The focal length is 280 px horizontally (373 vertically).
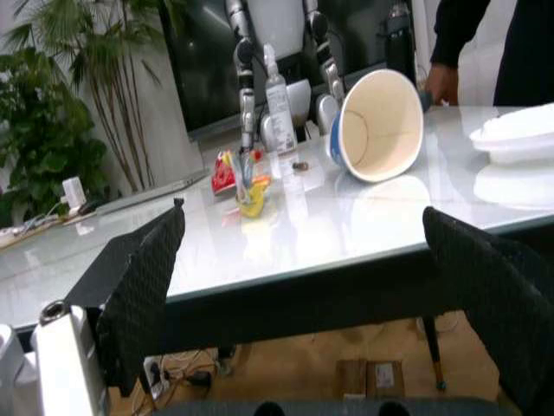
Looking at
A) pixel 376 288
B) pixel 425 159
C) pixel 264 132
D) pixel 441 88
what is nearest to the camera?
pixel 376 288

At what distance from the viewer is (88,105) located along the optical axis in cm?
261.0

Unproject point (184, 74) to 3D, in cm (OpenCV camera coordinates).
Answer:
(-77.2, -88.1, 240.1)

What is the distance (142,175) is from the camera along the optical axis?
2.624 meters

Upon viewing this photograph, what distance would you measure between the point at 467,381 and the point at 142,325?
1.206 meters

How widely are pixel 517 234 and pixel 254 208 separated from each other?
0.219m

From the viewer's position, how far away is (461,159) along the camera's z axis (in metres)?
0.276

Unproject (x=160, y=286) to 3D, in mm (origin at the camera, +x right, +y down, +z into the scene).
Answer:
(-40, 20, 97)

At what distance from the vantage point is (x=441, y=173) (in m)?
0.260

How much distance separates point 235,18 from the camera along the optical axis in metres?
1.014

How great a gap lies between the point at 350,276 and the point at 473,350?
1180 mm

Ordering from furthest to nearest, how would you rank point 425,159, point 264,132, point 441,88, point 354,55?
point 354,55
point 264,132
point 441,88
point 425,159

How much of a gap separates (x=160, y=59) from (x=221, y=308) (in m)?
2.731

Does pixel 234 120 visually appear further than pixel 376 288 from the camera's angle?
Yes

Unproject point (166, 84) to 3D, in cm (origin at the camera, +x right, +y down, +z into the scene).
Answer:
(-99.0, -87.4, 255.8)

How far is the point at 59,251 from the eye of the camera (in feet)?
1.706

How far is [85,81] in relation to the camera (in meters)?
2.564

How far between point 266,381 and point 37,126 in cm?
253.4

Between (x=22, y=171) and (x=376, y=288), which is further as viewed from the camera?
(x=22, y=171)

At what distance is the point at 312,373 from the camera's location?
124.3 centimetres

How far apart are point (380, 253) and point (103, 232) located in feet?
1.825

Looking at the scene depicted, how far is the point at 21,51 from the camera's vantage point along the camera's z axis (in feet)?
7.297

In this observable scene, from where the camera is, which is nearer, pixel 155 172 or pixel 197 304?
pixel 197 304
